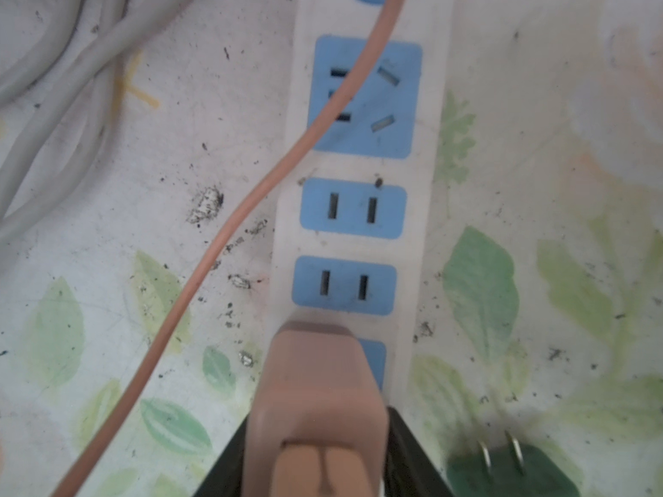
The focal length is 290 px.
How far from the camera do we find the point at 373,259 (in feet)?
0.314

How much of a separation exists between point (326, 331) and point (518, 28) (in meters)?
0.136

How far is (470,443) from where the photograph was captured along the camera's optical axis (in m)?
0.125

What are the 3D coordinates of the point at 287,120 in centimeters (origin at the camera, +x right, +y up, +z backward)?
(-1.5, 3.9, -9.5)

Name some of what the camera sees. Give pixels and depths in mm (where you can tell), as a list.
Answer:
- pink plug (315,389)
- white power strip (420,176): 95 mm
- green two-prong plug (509,478): 109 mm

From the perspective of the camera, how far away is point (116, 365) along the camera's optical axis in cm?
12.5

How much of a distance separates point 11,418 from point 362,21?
0.216m

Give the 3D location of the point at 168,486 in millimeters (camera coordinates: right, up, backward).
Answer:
(-76, -103, -126)

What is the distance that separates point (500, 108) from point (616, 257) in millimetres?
76

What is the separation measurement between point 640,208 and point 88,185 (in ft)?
0.769

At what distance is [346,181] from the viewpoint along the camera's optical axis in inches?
3.74

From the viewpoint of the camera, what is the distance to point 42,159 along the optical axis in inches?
4.88

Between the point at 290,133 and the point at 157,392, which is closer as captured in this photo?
the point at 290,133

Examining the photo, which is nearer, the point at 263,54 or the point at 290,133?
the point at 290,133

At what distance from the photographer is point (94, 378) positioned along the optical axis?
0.125 meters

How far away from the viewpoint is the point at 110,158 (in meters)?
0.124

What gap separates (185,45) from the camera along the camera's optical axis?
0.123 meters
